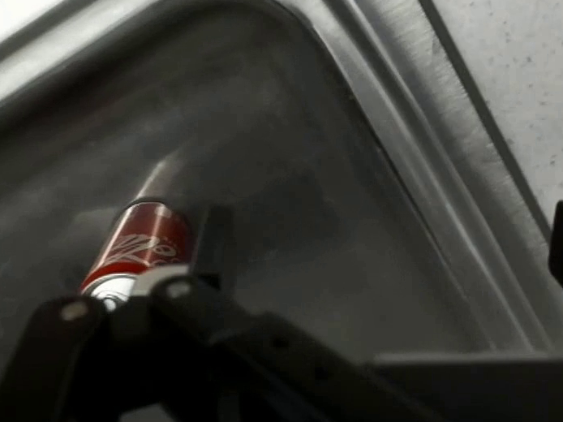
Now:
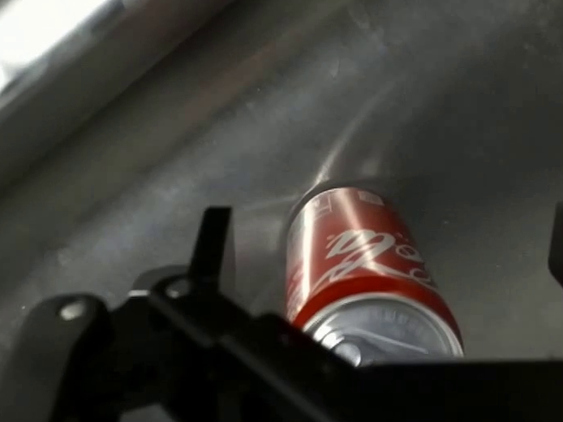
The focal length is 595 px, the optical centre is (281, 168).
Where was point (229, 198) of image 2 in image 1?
[75, 202]
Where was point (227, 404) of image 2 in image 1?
on the gripper
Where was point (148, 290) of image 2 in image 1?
on the gripper
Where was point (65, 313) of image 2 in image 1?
on the gripper
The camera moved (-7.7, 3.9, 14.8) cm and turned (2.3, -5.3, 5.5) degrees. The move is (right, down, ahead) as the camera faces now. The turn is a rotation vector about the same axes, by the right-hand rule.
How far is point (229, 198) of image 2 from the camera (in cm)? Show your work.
Match in image 1: (75, 202)
Lens distortion: small
With the camera's turn undone = (75, 202) rotated by (-2.3, 5.3, -5.5) degrees = (139, 241)
Shift in x = 139 - 229 = -90 px
Pixels from centre = 139 - 281 = -142 px
Depth = (focal length * move right - pixels from centre * move ahead) / shift = (595 * (-7.7) - (-142) * 14.8) / (-90) = (-4581.5 - (-2101.6)) / (-90) = -2479.9 / (-90) = 27.6 cm
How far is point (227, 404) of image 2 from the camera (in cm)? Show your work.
Match in image 1: it moves with the camera, so can't triangulate
Estimated depth ≈ 9.8 cm
